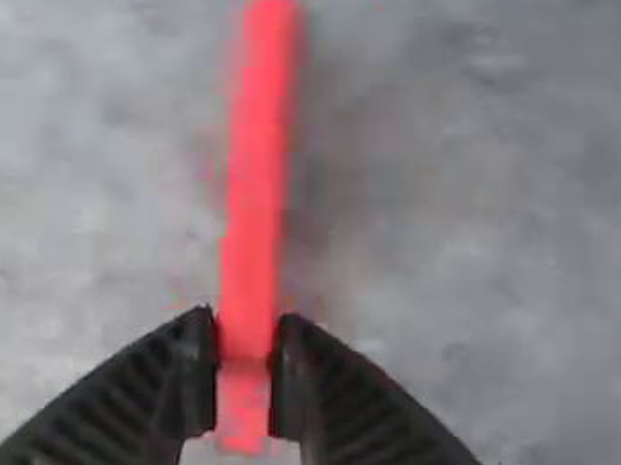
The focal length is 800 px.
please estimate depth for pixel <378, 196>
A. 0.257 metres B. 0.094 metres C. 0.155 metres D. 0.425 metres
C
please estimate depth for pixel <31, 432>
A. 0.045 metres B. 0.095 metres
B
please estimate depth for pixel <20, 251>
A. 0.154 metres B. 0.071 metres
A
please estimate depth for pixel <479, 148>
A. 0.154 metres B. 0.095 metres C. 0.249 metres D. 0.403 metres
A
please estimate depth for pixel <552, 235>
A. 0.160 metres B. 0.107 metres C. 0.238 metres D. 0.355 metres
A
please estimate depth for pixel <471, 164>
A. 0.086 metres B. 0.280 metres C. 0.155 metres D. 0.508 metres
C
